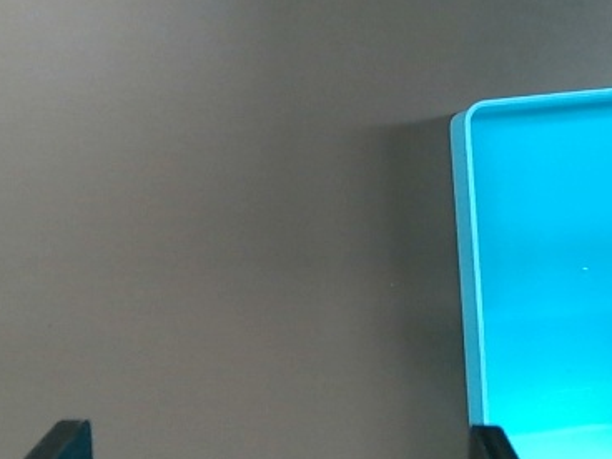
Q1. How far does pixel <597, 278> lie from the point of view of this shot in inches?
A1. 22.1

Q2. How far does pixel <285, 30> lie from the point of view of this shot in inches?
A2. 20.8

Q3. How far does pixel <162, 313> lie from the point of view of this shot in inches?
A3. 22.6

